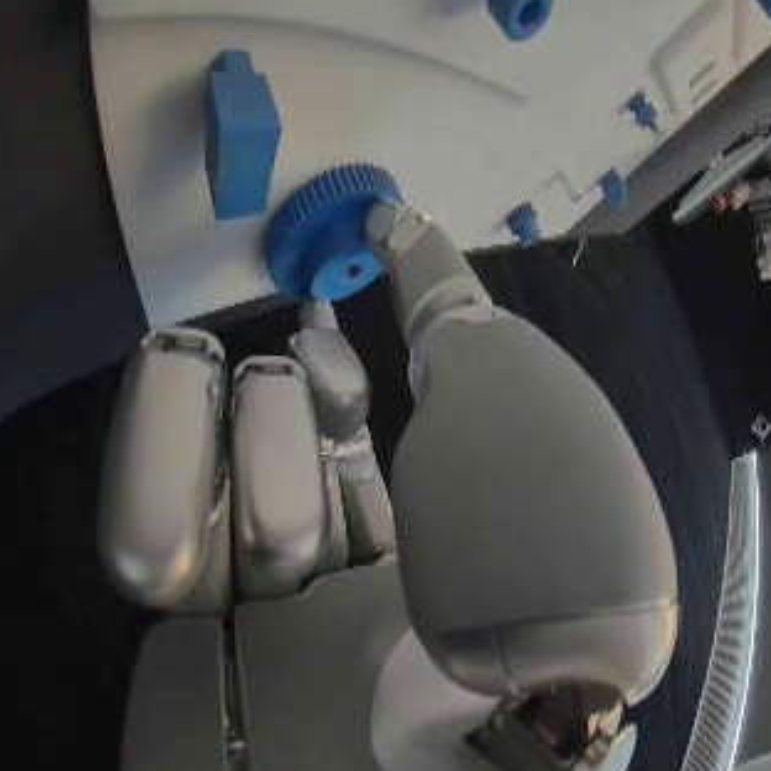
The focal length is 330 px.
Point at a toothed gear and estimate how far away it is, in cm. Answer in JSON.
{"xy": [332, 231], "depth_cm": 11.1}
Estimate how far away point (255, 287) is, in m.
0.140
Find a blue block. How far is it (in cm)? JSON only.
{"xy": [240, 134], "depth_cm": 5.0}
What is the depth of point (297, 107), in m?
0.076
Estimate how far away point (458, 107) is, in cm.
10.7
